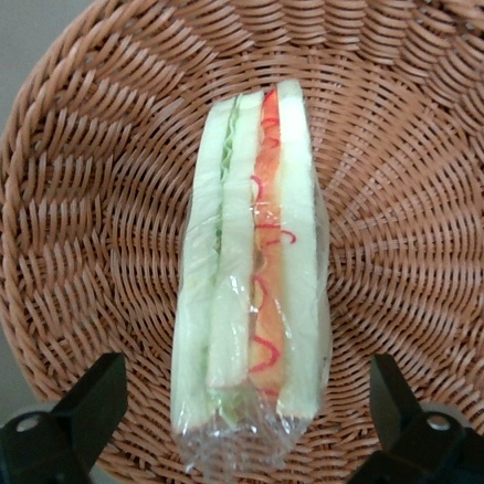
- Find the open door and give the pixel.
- No open door in view, so I can't say.
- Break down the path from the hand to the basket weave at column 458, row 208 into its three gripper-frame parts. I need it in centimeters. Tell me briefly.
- Move 10.5 cm to the right, 5.0 cm up and 7.3 cm forward.
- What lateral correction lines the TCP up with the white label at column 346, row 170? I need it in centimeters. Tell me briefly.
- There isn't a white label in this view.
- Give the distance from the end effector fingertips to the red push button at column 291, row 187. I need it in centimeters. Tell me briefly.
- I don't see a red push button.
